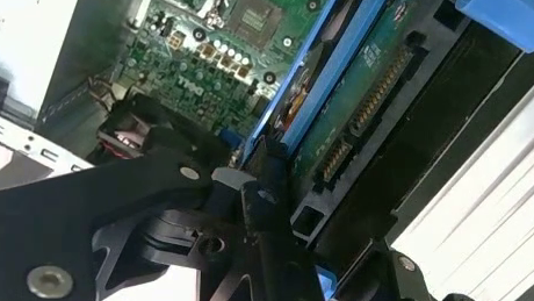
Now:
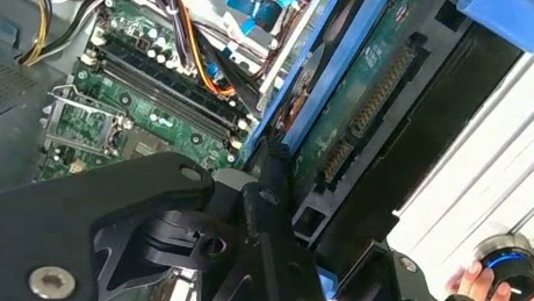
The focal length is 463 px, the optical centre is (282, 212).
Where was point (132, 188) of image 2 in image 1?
on the gripper
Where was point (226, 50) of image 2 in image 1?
out of view
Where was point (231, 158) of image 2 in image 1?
hidden
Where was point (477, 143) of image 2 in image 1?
out of view
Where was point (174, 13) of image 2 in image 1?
out of view
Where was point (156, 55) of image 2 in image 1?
out of view
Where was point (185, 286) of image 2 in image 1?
hidden
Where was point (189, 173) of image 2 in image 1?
on the gripper
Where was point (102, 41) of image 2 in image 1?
out of view
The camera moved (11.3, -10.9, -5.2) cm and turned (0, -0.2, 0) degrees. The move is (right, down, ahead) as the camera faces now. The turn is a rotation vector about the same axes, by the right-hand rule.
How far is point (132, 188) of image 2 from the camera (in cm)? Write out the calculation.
Match in image 1: it moves with the camera, so can't triangulate
Estimated depth: about 9.4 cm
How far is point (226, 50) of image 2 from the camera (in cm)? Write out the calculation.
Match in image 1: out of view, so can't triangulate
Estimated depth: about 36.7 cm
